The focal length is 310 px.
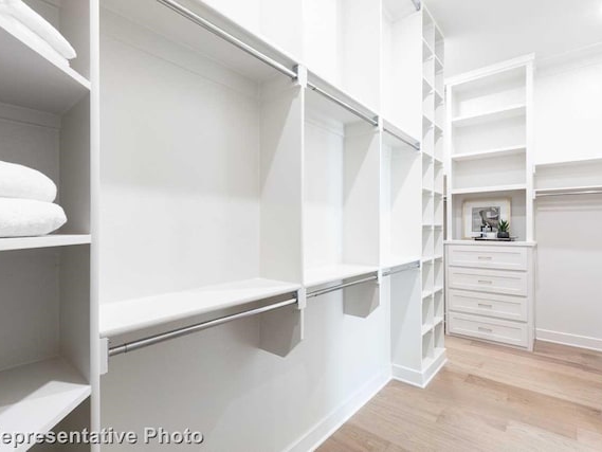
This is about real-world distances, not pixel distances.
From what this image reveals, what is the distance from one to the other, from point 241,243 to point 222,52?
2.45 ft

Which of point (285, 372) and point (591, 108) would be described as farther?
point (591, 108)

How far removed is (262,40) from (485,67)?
3.40 metres

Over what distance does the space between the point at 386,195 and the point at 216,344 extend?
5.83 feet

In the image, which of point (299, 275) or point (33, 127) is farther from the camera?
point (299, 275)

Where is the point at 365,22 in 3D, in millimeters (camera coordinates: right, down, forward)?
(401, -1255, 1882)

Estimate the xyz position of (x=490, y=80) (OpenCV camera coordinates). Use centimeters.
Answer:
(222, -170, 353)

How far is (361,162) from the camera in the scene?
1.90 meters

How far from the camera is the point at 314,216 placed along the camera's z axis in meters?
1.78

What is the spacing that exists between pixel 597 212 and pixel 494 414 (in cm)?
248

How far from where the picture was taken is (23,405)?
0.59 m

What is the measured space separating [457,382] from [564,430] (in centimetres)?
70

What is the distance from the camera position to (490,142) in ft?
11.8

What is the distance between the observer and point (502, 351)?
3046 mm

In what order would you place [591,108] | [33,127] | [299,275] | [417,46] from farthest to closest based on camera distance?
[591,108], [417,46], [299,275], [33,127]

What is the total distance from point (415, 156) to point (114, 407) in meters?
2.35

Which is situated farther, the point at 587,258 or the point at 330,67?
the point at 587,258

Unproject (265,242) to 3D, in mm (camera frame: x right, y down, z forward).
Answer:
(-159, 75, 1373)

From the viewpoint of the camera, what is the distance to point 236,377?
1328 millimetres

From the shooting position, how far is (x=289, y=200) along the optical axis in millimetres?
1294

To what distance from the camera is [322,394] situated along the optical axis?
187cm

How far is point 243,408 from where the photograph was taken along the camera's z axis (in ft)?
4.50

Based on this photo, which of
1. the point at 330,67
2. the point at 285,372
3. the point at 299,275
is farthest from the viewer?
the point at 330,67
